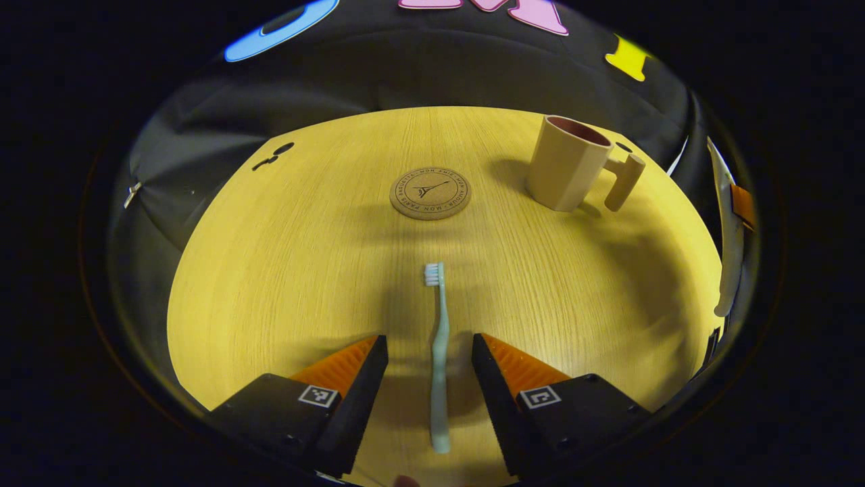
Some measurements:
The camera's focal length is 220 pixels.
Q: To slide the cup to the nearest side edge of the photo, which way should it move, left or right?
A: Right.
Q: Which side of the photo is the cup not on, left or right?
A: Left.
